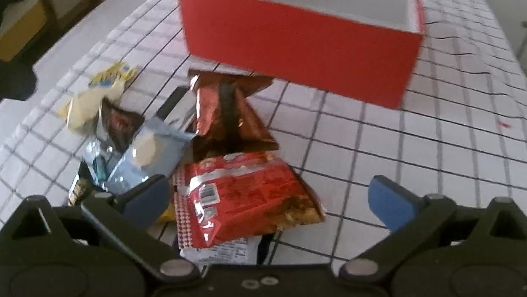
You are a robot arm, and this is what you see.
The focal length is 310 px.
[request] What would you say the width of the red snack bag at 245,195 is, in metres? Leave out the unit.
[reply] 0.090
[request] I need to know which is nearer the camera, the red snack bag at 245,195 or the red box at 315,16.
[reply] red snack bag
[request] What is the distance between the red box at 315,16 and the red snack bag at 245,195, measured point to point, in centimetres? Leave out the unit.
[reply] 17.8
